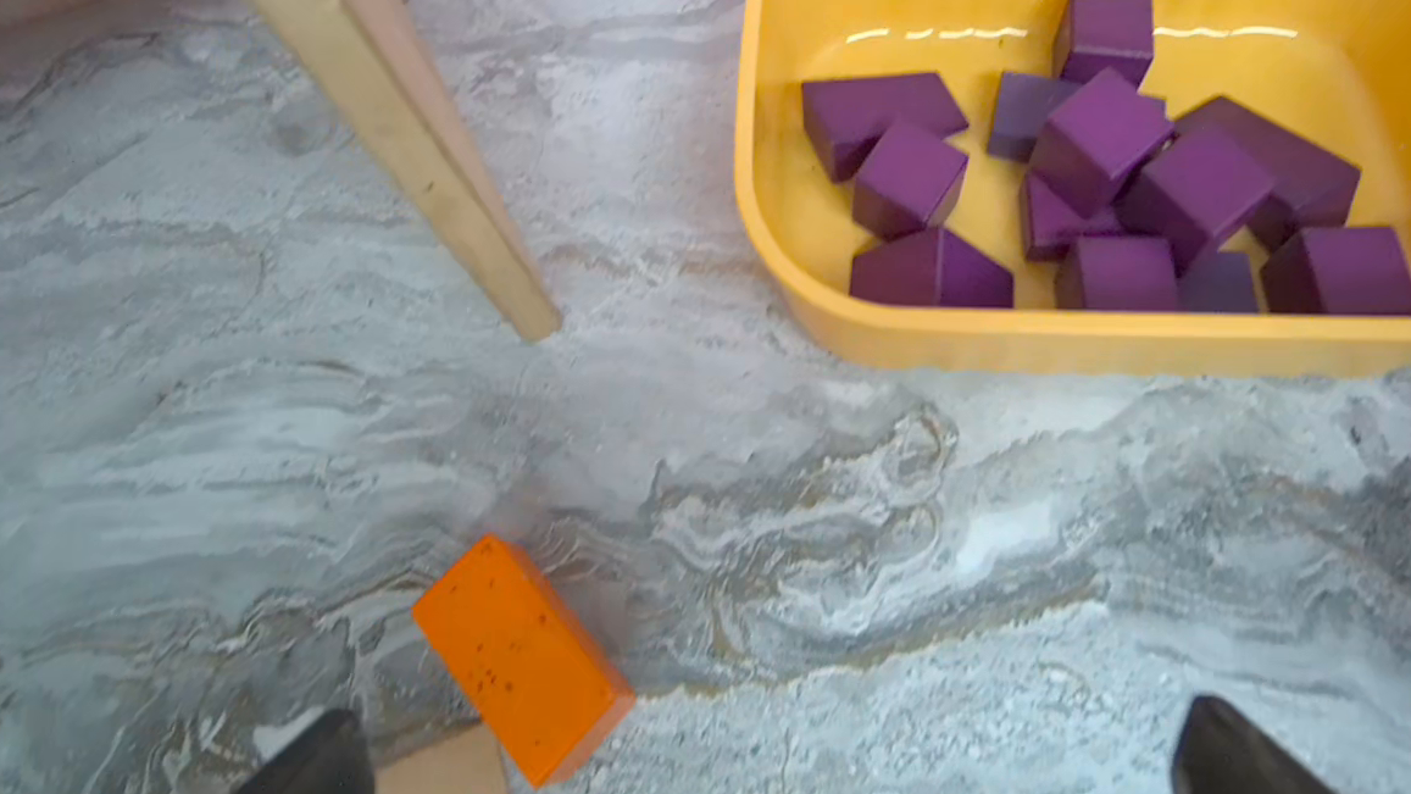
Question: If pixels are streamed from the bottom row upward, does the small purple brick near (1340, 270) arrive after the orange block near (544, 687)?
[a] yes
[b] no
Answer: [a] yes

Question: For the yellow storage bin near (1349, 5) to come late in a sideways sweep across the picture, which side should the sweep start on, left or right?
[a] right
[b] left
Answer: [b] left

Question: Which side should I shove the yellow storage bin near (1349, 5) from, left or right, so it slides out of the frame across the more distant side edge?
[a] right
[b] left
Answer: [a] right

Question: Along the image's horizontal, which way should someone push the small purple brick near (1340, 270) to move it toward the orange block near (544, 687), right or left?
[a] left
[b] right
Answer: [a] left

